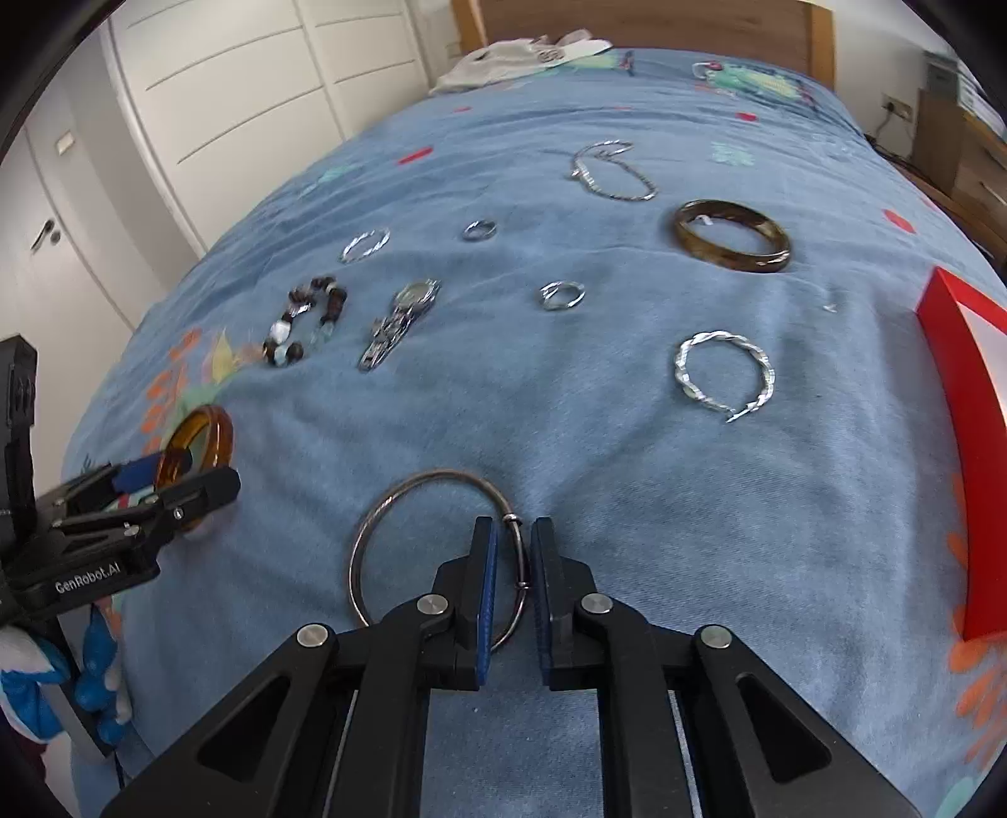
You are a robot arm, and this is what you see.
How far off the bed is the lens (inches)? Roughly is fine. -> 5 in
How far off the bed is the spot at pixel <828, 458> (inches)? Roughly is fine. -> 0 in
